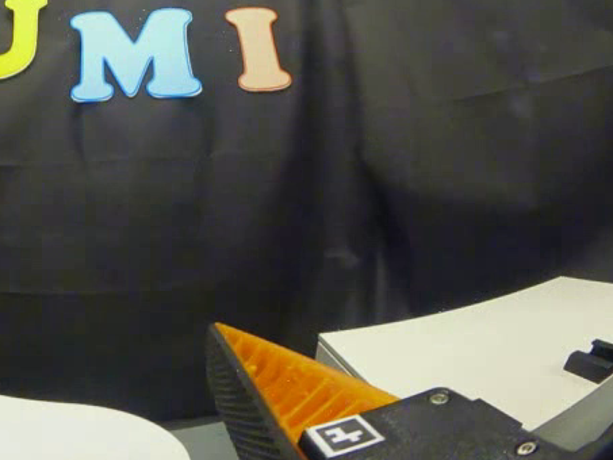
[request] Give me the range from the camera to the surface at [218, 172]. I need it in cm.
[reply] 119.6 cm
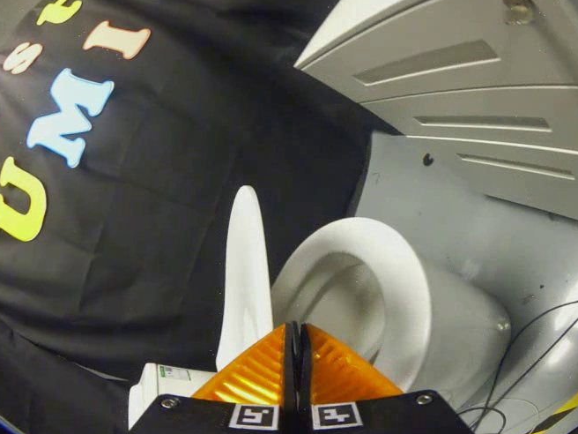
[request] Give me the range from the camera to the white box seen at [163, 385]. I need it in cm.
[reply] 45.4 cm
